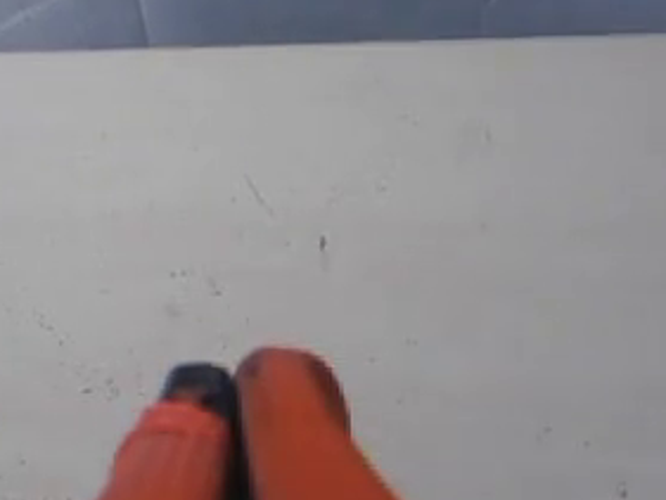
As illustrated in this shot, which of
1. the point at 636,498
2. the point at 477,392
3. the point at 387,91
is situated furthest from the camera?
the point at 387,91

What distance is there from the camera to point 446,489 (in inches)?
18.68

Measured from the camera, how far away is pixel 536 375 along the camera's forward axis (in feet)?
1.685

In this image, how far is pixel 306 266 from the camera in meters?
0.572

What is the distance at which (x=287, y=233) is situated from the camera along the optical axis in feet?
1.935

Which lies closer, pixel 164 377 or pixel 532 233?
pixel 164 377

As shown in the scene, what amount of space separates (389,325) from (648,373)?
0.110 metres

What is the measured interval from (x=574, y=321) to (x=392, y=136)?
0.159m

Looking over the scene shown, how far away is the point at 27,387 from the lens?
0.525m

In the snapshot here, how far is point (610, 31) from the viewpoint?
0.828m

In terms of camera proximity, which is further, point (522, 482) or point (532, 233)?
point (532, 233)

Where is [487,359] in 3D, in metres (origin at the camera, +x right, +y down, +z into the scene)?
(0.066, 0.046, 0.522)

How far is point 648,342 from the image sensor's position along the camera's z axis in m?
0.524

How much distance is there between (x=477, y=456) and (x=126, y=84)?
1.098 feet

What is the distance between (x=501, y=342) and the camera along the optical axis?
529 millimetres

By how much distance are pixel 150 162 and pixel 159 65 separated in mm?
97

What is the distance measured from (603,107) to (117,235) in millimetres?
272

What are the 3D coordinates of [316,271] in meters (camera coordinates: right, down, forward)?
(-0.008, 0.010, 0.568)

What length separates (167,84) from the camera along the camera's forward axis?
696 mm

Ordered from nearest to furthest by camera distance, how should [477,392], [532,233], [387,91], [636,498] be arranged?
[636,498] < [477,392] < [532,233] < [387,91]

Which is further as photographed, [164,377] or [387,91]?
[387,91]

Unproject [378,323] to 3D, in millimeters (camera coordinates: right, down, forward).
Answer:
(20, 33, 542)
